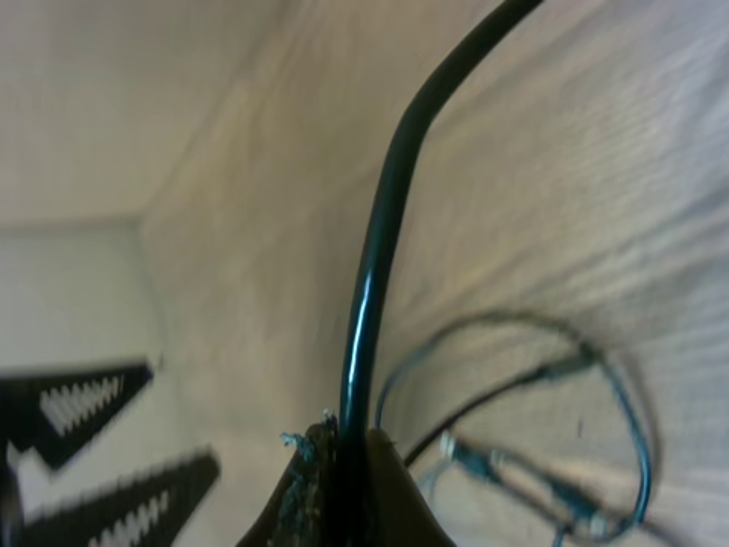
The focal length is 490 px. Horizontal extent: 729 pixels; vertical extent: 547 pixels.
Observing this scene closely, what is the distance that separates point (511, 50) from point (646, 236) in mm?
116

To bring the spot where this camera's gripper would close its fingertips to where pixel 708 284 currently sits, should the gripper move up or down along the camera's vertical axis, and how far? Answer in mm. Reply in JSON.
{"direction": "up", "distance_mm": 30}

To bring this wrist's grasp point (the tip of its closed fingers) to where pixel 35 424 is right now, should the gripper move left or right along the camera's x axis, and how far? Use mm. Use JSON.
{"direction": "left", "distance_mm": 174}

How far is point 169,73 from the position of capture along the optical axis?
0.464 m

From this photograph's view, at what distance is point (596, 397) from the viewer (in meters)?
0.255

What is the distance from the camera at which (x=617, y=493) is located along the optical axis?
25.5cm

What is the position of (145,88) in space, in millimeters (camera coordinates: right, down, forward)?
(-215, -181, 478)

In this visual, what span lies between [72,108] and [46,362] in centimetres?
45.9

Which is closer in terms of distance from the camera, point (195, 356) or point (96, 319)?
point (195, 356)

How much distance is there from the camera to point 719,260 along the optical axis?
0.202 m

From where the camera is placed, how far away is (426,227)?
325 millimetres

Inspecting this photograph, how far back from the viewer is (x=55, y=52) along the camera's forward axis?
0.390 meters

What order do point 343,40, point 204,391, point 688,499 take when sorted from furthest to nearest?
point 204,391, point 343,40, point 688,499

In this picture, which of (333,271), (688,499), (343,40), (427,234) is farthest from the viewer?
(333,271)

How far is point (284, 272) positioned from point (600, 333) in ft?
1.010

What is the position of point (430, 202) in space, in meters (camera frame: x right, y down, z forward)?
(0.043, -0.046, 0.318)

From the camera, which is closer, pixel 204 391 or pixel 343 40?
pixel 343 40

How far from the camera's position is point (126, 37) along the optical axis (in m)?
0.399

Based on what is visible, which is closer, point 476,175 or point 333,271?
point 476,175

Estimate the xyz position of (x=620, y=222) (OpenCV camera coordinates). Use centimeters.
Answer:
(11.9, -2.4, 22.9)

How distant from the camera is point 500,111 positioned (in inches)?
10.50

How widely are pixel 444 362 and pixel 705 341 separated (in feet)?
0.519

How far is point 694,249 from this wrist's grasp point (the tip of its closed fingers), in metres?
0.185

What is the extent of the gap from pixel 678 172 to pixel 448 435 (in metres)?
0.221

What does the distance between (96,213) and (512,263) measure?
723 mm

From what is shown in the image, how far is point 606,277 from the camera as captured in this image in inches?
9.41

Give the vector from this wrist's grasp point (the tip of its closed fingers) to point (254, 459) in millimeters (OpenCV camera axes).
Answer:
(-142, 208, 545)
